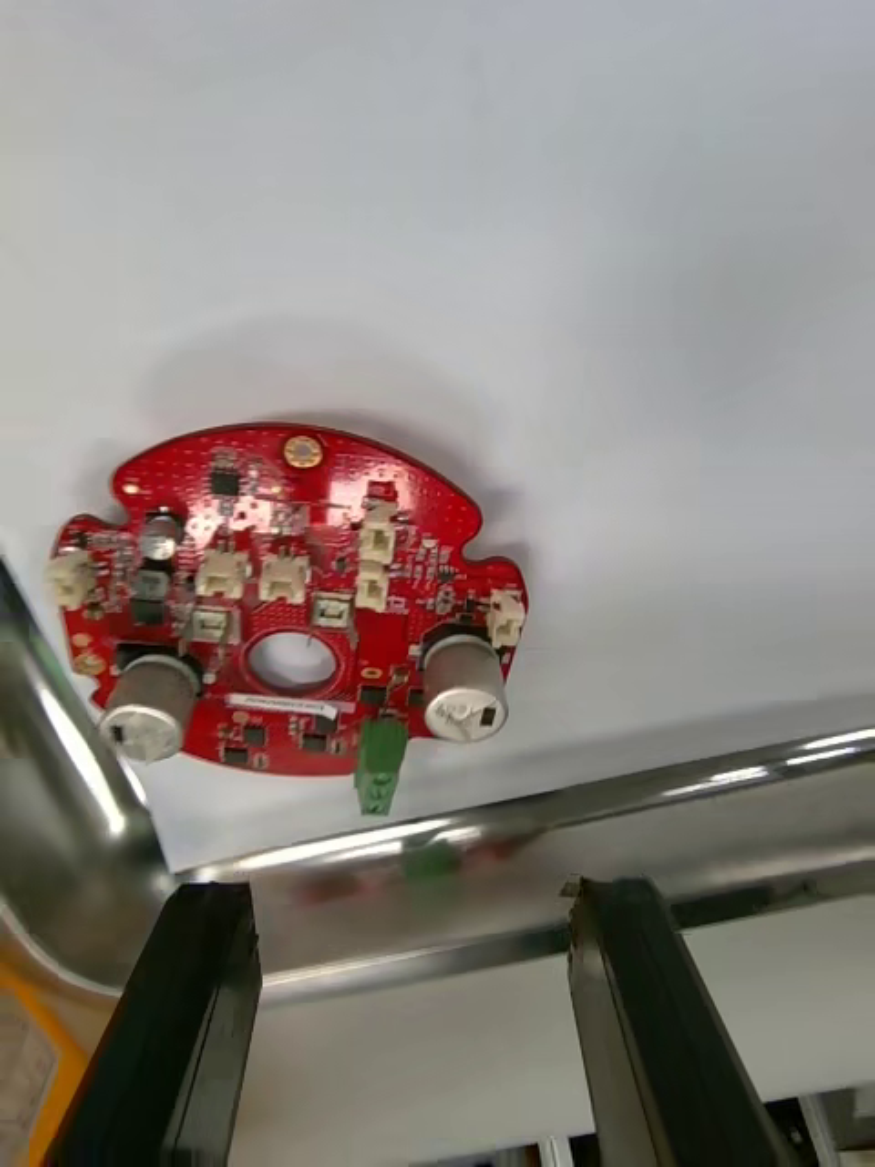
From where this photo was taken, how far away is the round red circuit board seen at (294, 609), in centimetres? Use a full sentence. The distance between the lens and the round red circuit board seen at (294, 609) is 14.0 cm.
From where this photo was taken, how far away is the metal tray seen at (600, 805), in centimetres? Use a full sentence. The distance between the lens and the metal tray seen at (600, 805) is 17.2 cm.
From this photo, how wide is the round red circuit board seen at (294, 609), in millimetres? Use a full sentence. A gripper closing on the round red circuit board seen at (294, 609) needs an opening of about 91 mm.
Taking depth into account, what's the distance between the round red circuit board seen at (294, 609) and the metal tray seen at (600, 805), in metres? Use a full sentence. As the crow flies, the round red circuit board seen at (294, 609) to the metal tray seen at (600, 805) is 0.090 m.
